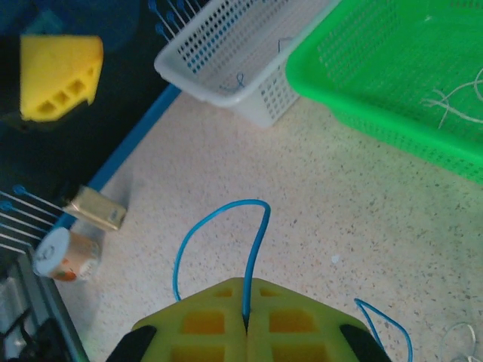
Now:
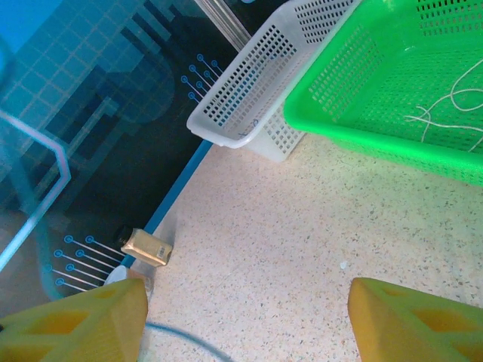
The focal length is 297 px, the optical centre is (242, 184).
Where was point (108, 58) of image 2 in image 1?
out of view
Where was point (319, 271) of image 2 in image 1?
[307, 262]
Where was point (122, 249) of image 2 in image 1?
[64, 209]
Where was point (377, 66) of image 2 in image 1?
[391, 34]
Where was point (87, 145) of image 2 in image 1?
hidden
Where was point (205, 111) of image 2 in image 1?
[178, 52]
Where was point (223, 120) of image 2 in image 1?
[198, 66]
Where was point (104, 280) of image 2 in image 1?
[40, 239]
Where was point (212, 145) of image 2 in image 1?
[180, 93]
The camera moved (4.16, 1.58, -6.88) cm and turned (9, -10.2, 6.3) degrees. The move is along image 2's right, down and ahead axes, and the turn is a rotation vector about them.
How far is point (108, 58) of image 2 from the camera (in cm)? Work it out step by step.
Same point in image 1: out of view, so can't triangulate
Depth ≈ 63.8 cm
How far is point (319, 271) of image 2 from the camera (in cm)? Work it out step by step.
Same point in image 1: (307, 262)
Lens distortion: small
Without the rotation = (307, 262) rotated by (-9, 10.2, -6.3) degrees = (383, 309)
Disparity in x = 383 − 319 = 64 px
Pixels from centre = 383 − 242 = 141 px
Depth = (focal length × move right − pixels from centre × move ahead) / disparity = (297 × 4.16 − 141 × (-6.88)) / 64 = (1235.52 − (-970.08)) / 64 = 2205.6 / 64 = 34.5 cm
